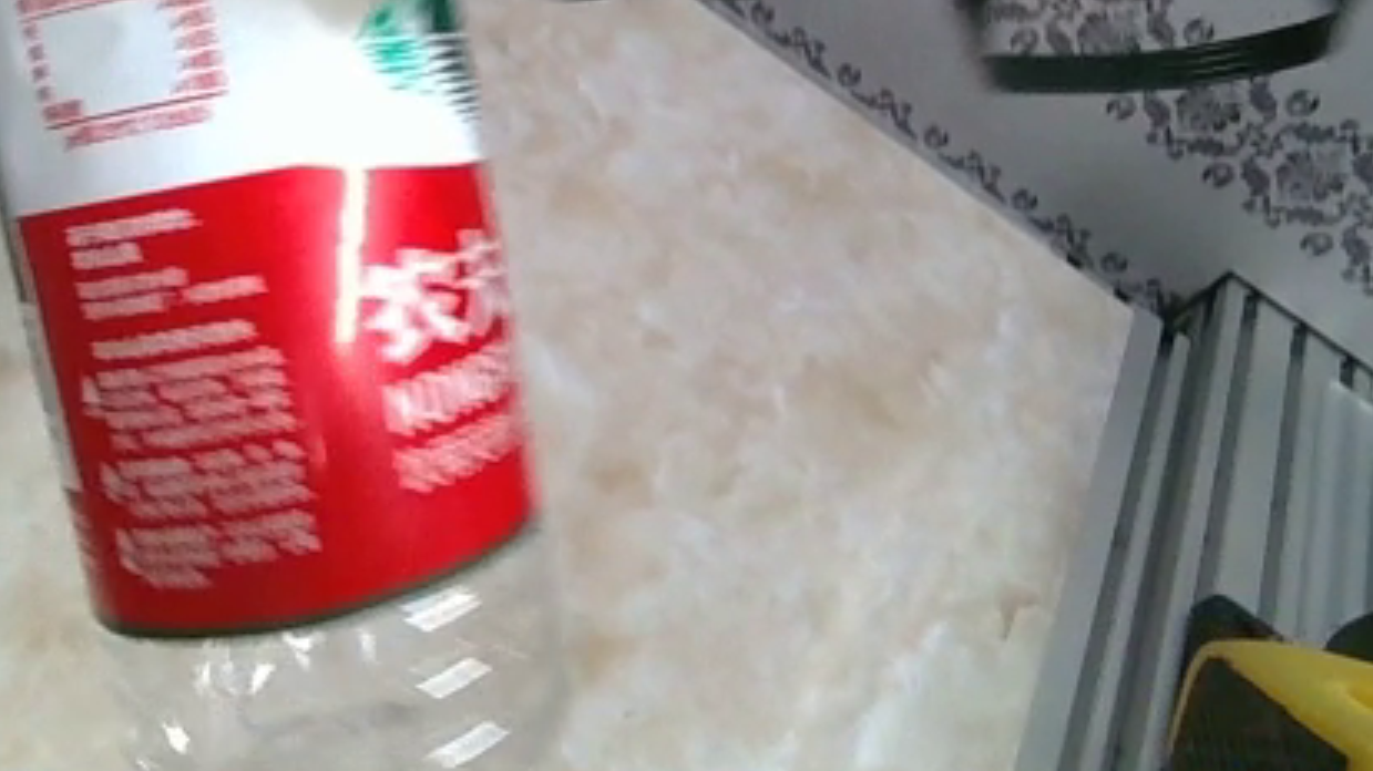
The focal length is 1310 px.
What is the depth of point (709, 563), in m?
0.47
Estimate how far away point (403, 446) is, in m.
0.16
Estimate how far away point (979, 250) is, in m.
0.63
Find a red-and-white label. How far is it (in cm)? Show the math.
Pixel: (257, 250)
Endpoints: (28, 296), (484, 189)
Size in pixels = √((484 - 28)² + (296 - 189)²) = 468 px
Physical size ≈ 5.9 cm
Distance = focal length · physical size / size in pixels = 1310 · 5.9 / 468 = 16.5 cm
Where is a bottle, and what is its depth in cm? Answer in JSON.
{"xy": [221, 91], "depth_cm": 15.2}
